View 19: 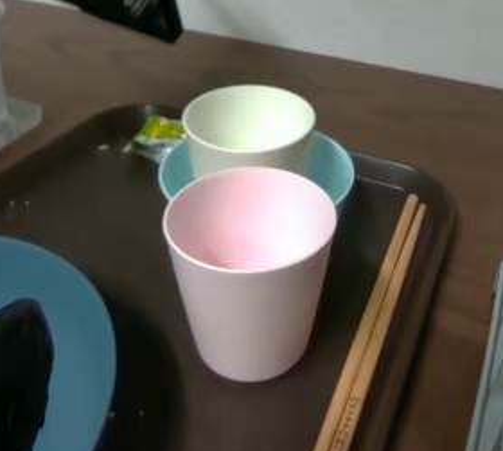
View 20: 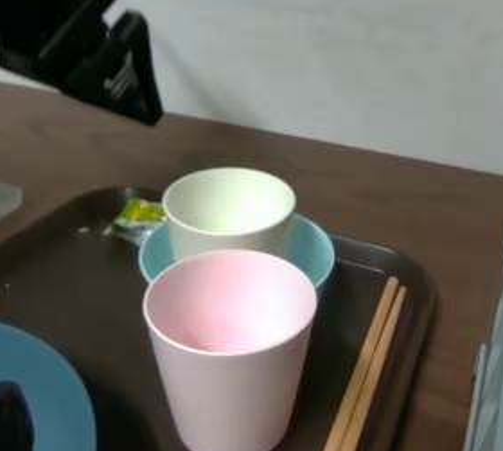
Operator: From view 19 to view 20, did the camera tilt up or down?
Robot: Up.
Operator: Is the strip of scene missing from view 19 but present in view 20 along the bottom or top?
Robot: Top.
